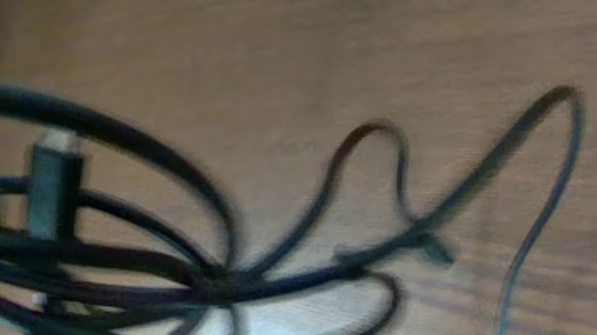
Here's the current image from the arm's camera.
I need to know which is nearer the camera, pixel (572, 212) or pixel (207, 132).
pixel (572, 212)
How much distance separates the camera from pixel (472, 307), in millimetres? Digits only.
279
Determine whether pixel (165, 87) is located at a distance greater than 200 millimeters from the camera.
yes
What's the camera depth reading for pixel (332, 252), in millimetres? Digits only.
325
